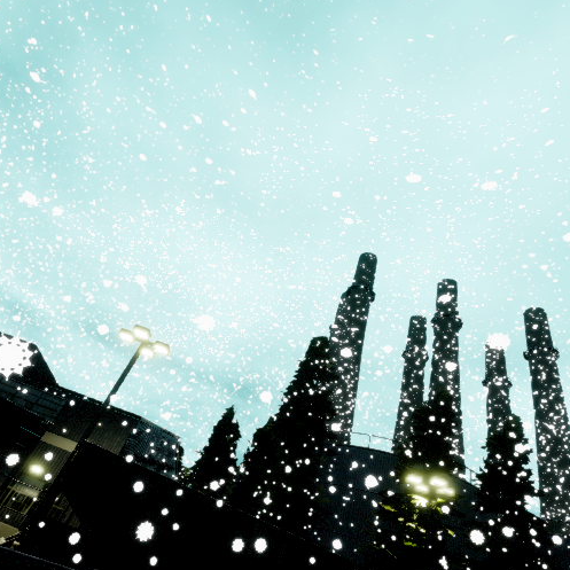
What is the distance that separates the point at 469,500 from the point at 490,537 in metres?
5.50

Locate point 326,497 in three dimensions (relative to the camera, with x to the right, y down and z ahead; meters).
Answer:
(3.10, 16.10, 27.01)

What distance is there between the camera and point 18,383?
19586 mm

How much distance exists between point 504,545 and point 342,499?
1012 centimetres

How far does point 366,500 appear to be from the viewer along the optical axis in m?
25.8

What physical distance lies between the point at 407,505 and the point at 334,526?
7.17 meters

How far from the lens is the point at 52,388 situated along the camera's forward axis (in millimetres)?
19568

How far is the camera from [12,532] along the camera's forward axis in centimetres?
1547

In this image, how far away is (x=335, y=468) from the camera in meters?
28.2

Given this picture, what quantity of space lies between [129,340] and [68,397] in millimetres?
5835

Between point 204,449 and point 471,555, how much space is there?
66.1ft

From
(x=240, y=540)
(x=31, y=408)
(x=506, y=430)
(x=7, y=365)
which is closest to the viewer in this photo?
(x=7, y=365)

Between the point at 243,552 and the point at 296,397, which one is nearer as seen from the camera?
the point at 243,552

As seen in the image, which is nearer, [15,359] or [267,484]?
[15,359]

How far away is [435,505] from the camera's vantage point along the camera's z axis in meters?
20.8

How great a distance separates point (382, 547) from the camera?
18.5m

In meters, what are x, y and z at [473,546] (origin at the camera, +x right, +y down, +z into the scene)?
(11.17, 15.63, 21.35)

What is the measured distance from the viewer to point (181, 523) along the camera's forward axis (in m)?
10.8

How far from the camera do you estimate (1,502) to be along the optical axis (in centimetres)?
1618

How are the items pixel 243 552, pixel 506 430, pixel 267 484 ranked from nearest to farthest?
pixel 243 552 < pixel 267 484 < pixel 506 430

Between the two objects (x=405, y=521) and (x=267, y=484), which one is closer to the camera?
(x=405, y=521)

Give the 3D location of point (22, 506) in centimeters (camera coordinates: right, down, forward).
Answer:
(-1213, 1027, 1622)

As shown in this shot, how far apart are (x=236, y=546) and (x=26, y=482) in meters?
18.3
